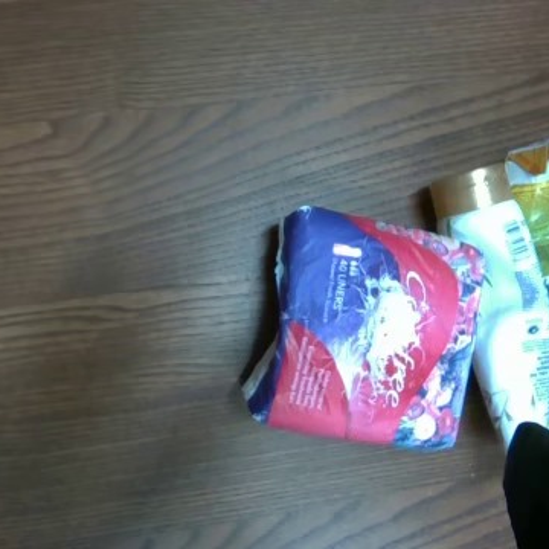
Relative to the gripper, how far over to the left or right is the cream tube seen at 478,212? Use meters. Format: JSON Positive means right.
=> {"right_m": 0.154}
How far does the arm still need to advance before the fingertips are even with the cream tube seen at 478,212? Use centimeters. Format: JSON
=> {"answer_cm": 23.3}
